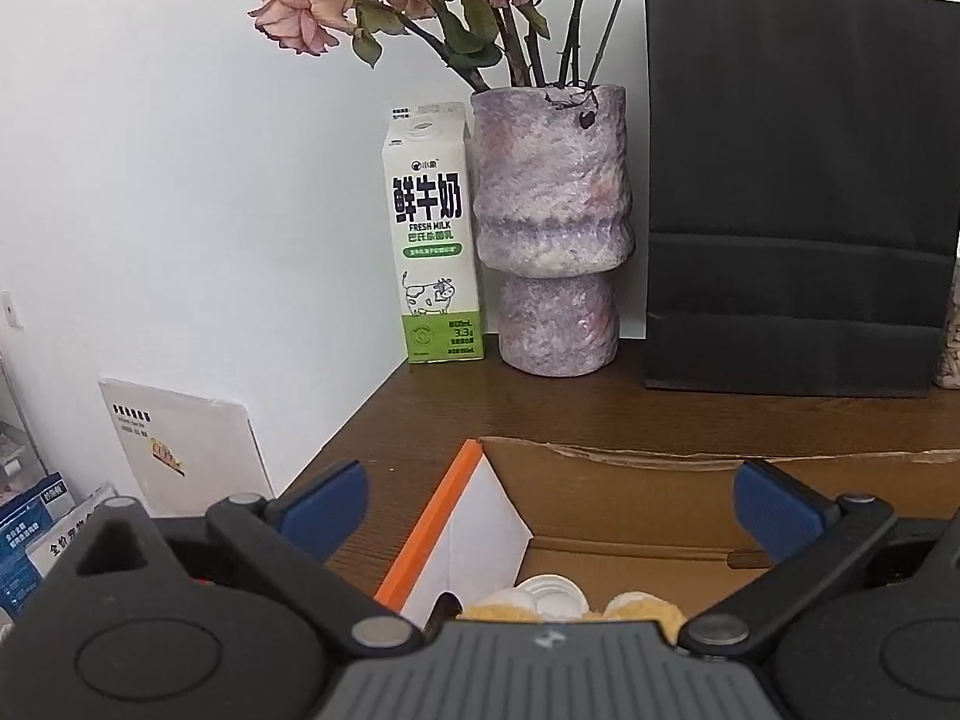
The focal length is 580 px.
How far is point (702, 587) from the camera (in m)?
0.268
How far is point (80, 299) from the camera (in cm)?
79.3
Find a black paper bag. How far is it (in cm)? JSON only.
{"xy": [803, 191], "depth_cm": 39.8}
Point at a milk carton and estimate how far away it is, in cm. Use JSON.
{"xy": [434, 237], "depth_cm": 49.3}
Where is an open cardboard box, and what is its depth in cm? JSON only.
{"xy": [634, 485], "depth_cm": 27.9}
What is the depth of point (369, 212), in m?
0.603
